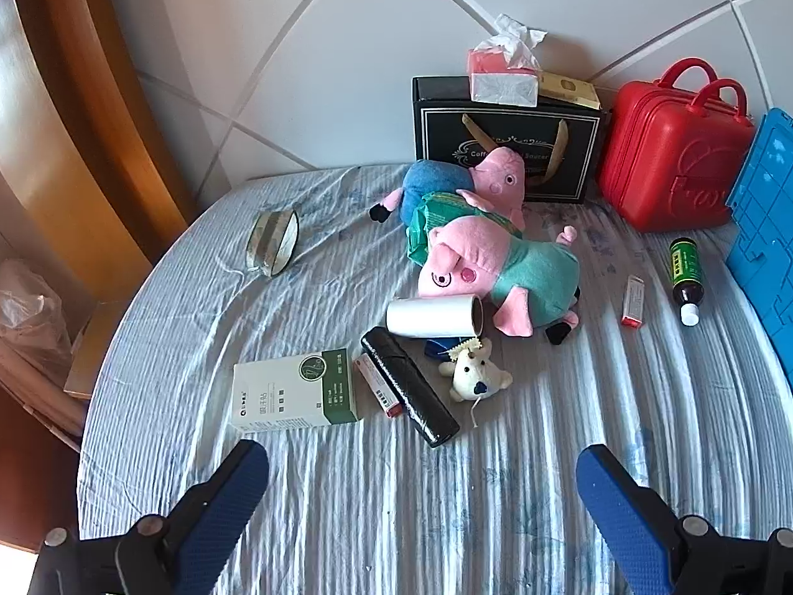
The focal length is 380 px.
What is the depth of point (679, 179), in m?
0.423
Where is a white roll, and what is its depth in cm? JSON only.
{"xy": [435, 317], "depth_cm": 40.7}
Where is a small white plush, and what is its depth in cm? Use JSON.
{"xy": [476, 379], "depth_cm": 38.9}
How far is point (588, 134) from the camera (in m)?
0.469
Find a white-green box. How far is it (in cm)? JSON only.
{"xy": [295, 391], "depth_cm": 39.2}
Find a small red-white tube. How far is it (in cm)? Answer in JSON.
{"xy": [632, 301], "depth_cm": 45.6}
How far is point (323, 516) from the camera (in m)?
0.354
